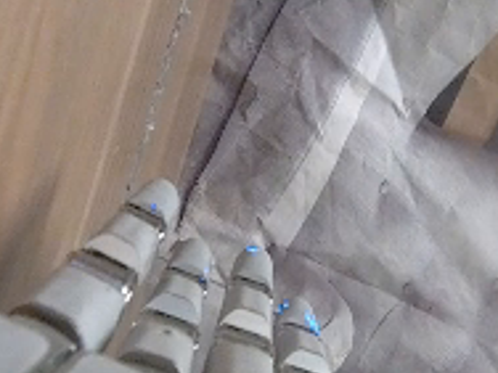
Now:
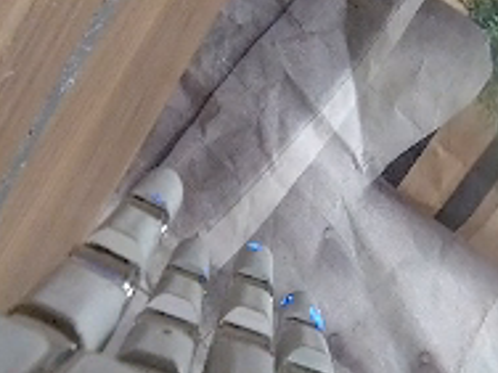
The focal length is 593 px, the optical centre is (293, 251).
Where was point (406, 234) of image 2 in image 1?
[459, 170]
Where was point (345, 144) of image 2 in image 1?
[384, 95]
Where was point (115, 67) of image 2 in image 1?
[175, 94]
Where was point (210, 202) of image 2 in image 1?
[266, 184]
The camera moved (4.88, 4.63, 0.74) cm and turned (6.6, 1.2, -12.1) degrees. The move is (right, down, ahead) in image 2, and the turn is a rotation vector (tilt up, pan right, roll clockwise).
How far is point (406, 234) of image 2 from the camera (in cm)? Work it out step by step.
Match in image 1: (459, 170)
Lens distortion: small, but non-square pixels can throw off triangulation
Estimated depth ≈ 63.0 cm
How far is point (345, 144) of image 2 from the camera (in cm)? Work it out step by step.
Match in image 1: (384, 95)
Lens distortion: small, but non-square pixels can throw off triangulation
Estimated depth ≈ 62.0 cm
